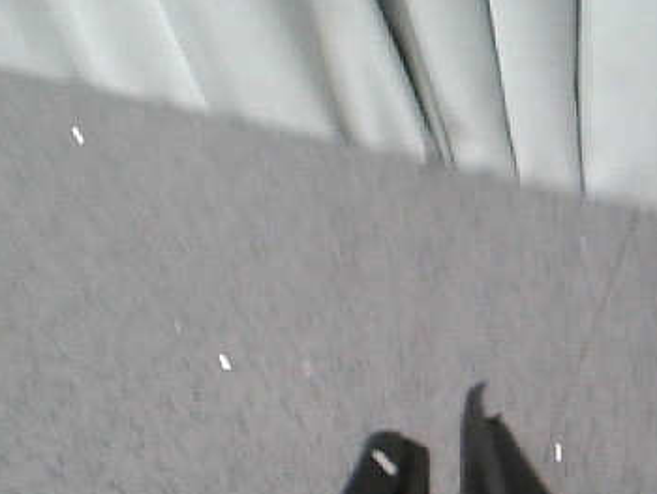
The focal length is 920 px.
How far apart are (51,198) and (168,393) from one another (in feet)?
0.733

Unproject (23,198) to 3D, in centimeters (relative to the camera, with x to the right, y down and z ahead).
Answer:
(-22.8, -3.7, 72.7)

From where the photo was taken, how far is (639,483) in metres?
0.477

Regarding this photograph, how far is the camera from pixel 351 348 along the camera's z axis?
1.881 ft

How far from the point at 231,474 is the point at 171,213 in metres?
0.231

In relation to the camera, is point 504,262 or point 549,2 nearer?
point 549,2

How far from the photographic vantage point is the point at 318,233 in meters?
0.650

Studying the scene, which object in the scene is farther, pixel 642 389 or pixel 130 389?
pixel 130 389

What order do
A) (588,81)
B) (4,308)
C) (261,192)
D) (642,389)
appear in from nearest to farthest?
(642,389)
(588,81)
(4,308)
(261,192)

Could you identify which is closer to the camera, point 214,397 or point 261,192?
point 214,397

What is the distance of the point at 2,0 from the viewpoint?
2.566 feet

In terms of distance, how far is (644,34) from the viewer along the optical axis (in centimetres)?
51.8

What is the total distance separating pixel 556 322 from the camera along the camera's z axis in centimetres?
56.2

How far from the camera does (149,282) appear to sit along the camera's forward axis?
64.3cm

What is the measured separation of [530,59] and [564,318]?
0.164 metres

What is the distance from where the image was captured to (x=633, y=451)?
1.607 feet

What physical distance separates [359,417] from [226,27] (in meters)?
0.309

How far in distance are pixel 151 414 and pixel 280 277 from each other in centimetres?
12.4

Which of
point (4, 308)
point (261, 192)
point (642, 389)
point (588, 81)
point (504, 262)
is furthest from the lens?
point (261, 192)

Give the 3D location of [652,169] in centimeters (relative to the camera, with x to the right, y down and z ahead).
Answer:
(21.2, -5.0, 58.8)

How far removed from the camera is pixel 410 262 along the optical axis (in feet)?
2.025

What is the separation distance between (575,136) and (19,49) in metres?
0.487

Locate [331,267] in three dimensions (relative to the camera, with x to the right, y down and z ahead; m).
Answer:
(0.002, 0.014, 0.625)
